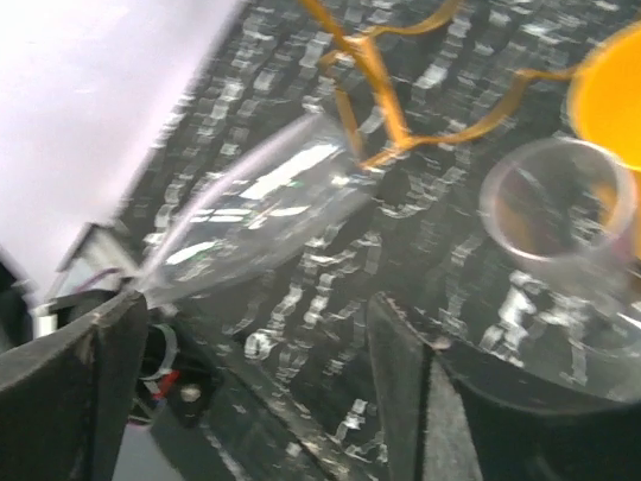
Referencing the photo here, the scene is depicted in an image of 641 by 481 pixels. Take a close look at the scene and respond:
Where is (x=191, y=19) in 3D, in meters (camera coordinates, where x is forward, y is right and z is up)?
(0.759, -0.194, 0.332)

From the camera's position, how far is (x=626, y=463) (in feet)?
0.16

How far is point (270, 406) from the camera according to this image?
20.07 inches

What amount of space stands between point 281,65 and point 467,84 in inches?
10.41

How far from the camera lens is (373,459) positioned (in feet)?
1.43

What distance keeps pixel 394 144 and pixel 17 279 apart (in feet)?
1.21

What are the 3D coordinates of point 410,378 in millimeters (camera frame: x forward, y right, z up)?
(111, 19, -29)

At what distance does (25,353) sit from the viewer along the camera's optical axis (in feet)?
0.30

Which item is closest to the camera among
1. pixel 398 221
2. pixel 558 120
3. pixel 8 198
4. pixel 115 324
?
pixel 115 324

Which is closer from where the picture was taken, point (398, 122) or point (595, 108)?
point (595, 108)

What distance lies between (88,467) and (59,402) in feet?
0.07

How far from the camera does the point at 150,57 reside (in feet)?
2.43

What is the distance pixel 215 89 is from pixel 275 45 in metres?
0.11

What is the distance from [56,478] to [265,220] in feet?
0.55

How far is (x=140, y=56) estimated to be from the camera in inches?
28.71

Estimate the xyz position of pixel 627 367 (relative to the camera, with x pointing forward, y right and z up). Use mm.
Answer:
(364, 208, -87)

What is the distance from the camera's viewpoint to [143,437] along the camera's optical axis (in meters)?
0.59

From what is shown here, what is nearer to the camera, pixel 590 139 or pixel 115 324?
pixel 115 324

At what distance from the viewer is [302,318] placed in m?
0.52

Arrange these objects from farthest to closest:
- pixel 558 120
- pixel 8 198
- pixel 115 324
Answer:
pixel 8 198, pixel 558 120, pixel 115 324

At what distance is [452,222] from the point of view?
18.45 inches

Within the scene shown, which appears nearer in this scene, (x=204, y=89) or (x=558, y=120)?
(x=558, y=120)
